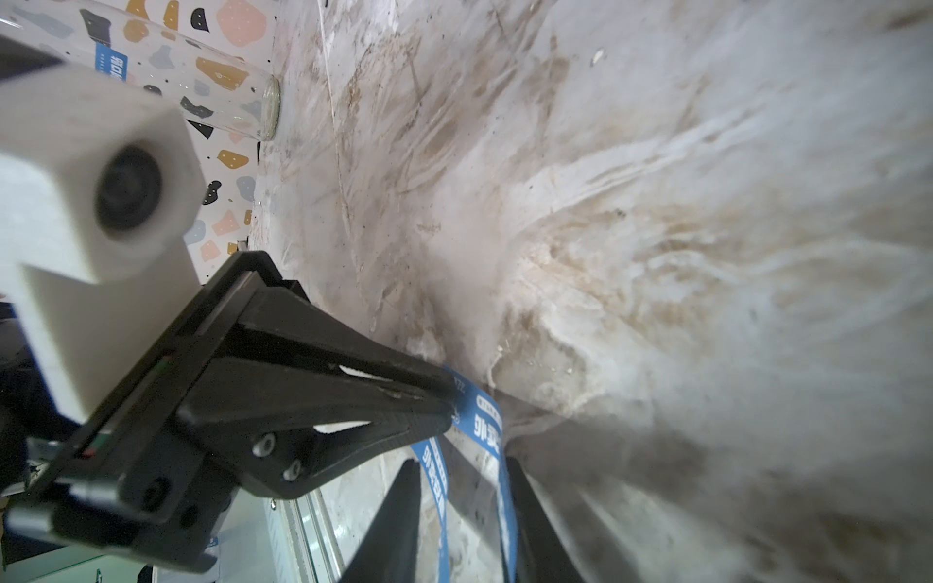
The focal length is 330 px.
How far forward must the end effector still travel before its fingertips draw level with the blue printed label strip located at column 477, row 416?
23 mm.

